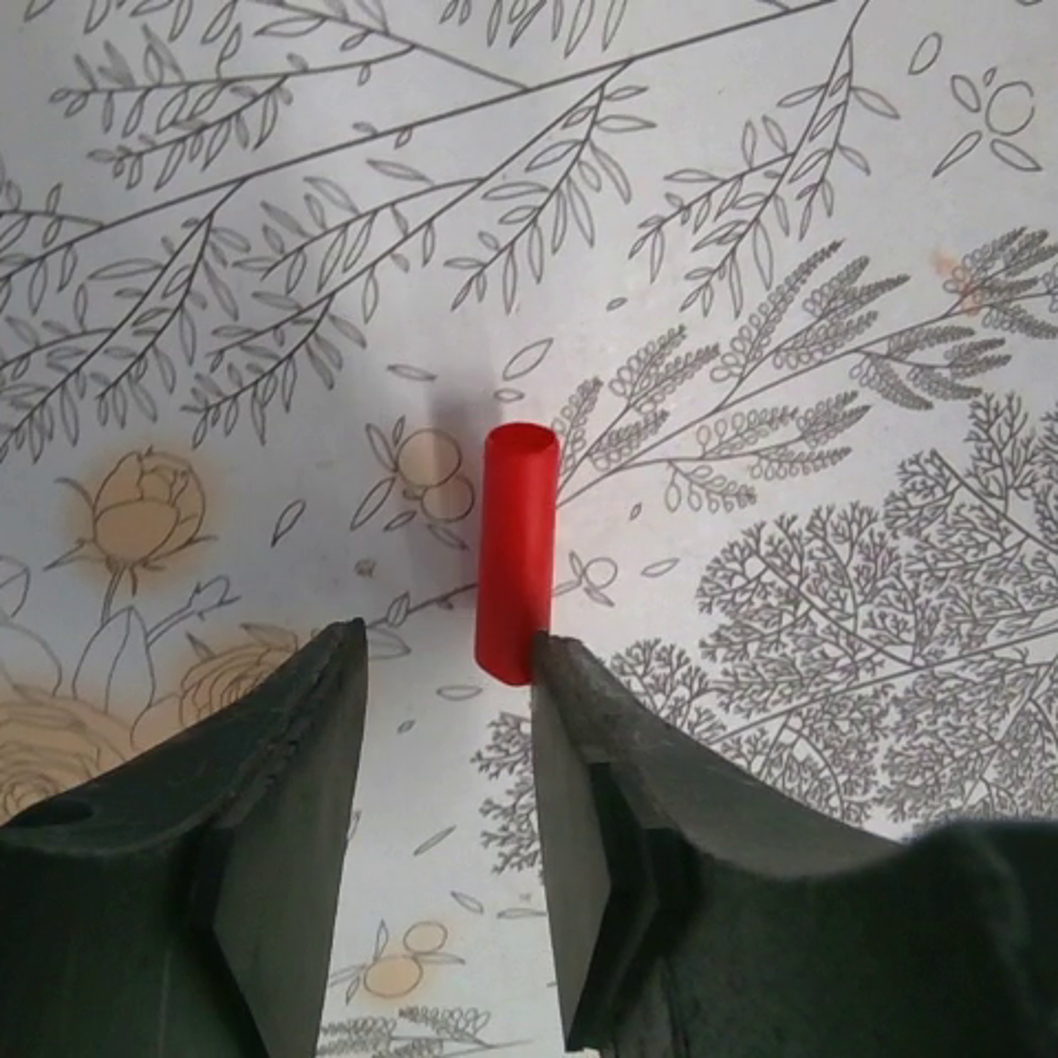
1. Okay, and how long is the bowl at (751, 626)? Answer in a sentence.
This image doesn't seem to have a bowl in it.
2. Locate the red marker cap with one point.
(516, 552)
